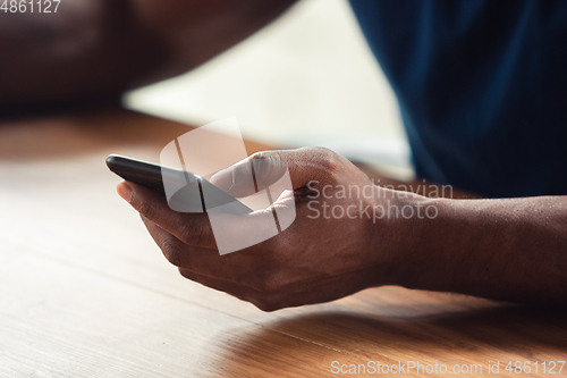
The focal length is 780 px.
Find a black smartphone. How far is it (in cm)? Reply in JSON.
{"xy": [176, 184], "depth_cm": 44.0}
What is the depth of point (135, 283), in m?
0.59
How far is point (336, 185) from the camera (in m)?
0.51
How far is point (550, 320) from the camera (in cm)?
55.4
